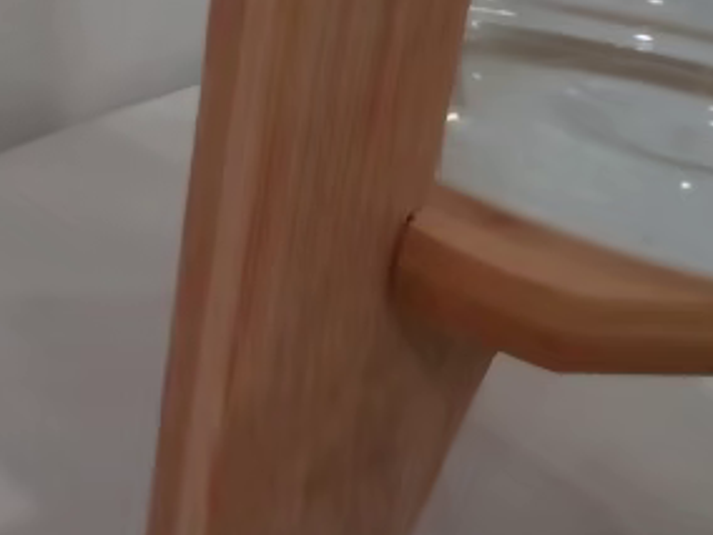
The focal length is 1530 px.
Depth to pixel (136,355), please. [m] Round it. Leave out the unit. 0.34
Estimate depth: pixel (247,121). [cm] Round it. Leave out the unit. 18
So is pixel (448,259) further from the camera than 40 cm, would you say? No
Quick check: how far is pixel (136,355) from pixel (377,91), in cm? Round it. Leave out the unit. 17
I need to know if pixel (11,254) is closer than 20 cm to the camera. No
